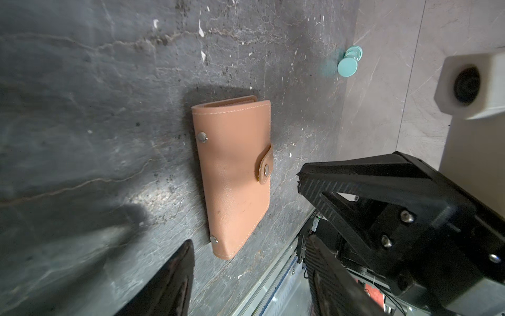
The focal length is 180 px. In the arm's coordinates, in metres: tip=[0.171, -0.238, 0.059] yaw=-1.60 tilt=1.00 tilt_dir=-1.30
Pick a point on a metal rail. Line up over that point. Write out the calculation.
Metal rail: at (275, 273)
Spot straight below the gripper: (188, 219)
Offset right in the image ~ 0.156 m
Offset up in the image ~ -0.176 m
Image right, in the arm's axes = (cos(yaw), sin(yaw)) = (cos(-1.60), sin(-1.60)) = (-0.029, -1.000)
Image up, in the arm's axes = (-sin(yaw), cos(yaw)) = (1.000, -0.029)
Move = offset right * image right + offset up * image up = 0.156 * (-0.029, -1.000) + (-0.176) * (1.000, -0.029) = (-0.181, -0.151) m
Goal = tip + move = (0.171, -0.238) + (-0.181, -0.151) = (-0.010, -0.389) m
Distance to move = sqrt((-0.181)**2 + (-0.151)**2) = 0.236 m
Lined up to begin with (within 0.02 m)? 0.236 >= 0.02, so no
